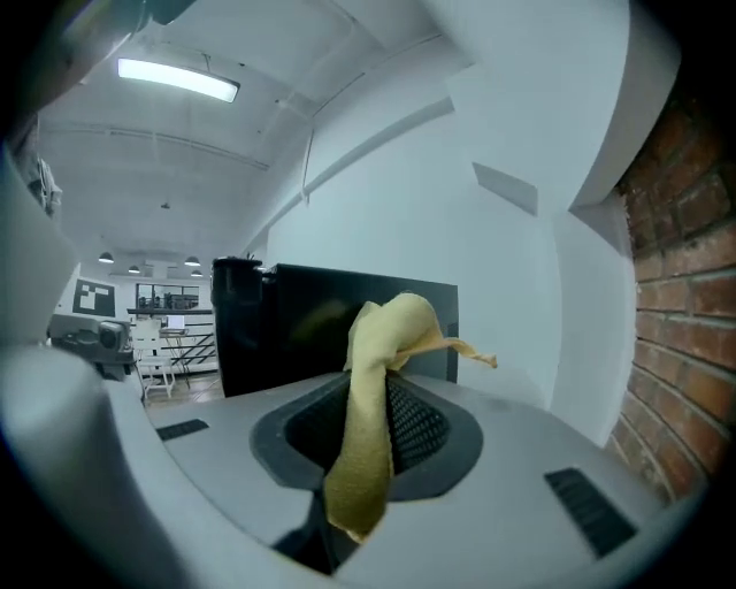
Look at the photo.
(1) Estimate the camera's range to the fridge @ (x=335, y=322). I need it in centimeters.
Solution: 12.0 cm
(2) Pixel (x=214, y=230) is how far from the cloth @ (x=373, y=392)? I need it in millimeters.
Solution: 5040 mm
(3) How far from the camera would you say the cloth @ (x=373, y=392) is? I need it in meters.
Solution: 0.094 m
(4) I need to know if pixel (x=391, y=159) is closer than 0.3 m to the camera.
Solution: No
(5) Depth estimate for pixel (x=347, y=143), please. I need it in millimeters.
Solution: 961 mm
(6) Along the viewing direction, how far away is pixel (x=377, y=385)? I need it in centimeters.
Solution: 9.5 cm
